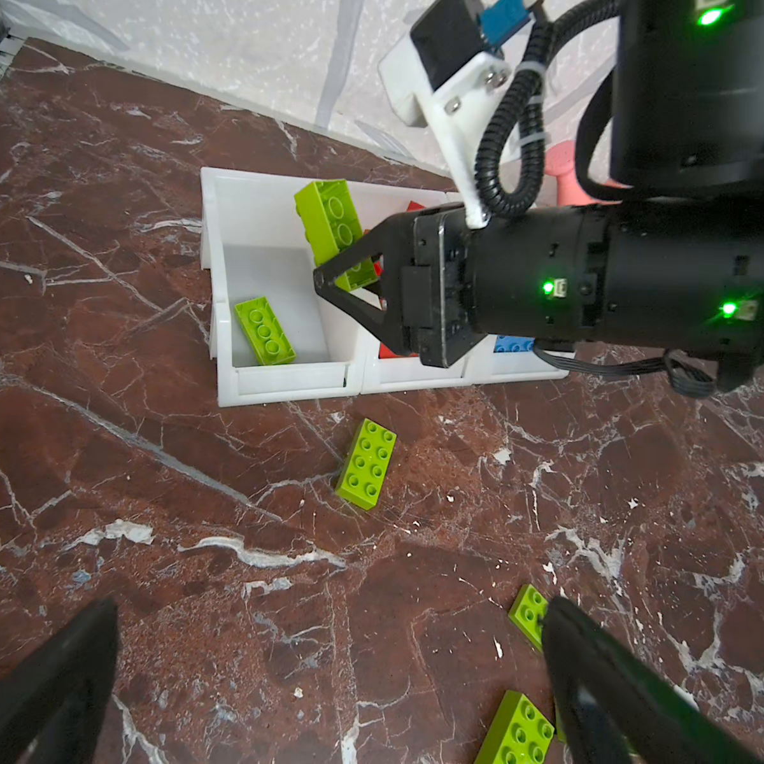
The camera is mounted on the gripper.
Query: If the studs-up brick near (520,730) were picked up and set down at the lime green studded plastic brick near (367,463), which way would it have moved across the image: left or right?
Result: Left.
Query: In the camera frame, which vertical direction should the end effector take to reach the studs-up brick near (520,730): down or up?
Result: Down.
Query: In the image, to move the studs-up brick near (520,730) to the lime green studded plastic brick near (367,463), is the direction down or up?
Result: Up.
